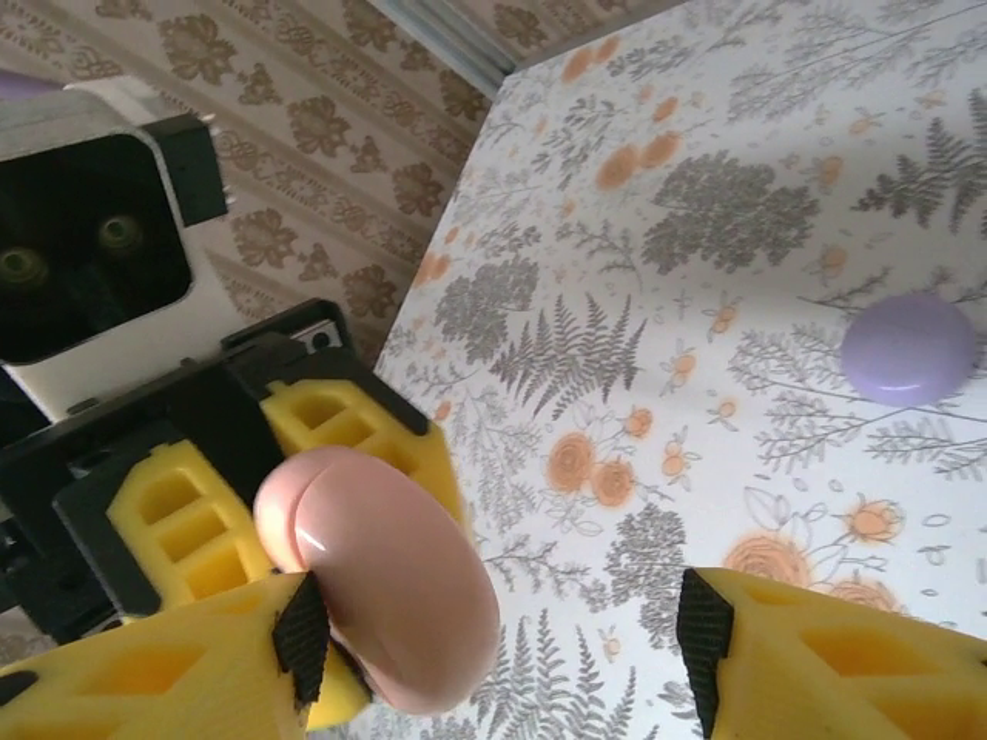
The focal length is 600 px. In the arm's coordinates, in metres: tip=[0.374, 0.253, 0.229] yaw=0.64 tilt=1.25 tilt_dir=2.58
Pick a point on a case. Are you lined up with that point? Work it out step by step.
Case: pixel (378, 578)
Spot straight below the gripper: (505, 598)
Gap right in the picture ≈ -0.005 m
Gap up in the picture ≈ 0.000 m
Picture right, in the arm's axes = (cos(yaw), sin(yaw)) = (cos(0.64), sin(0.64)) = (0.802, 0.597)
Picture up, in the arm's axes = (-sin(yaw), cos(yaw)) = (-0.597, 0.802)
Move = gap right × picture right + gap up × picture up = -0.005 × (0.802, 0.597) + 0.000 × (-0.597, 0.802) = (-0.004, -0.003) m
Target = tip + move = (0.374, 0.253) + (-0.004, -0.003) = (0.370, 0.250) m
Length of the move = √((-0.004)² + (-0.003)²) = 0.005 m
Lined up (within 0.02 m)? 0.005 < 0.02, so yes
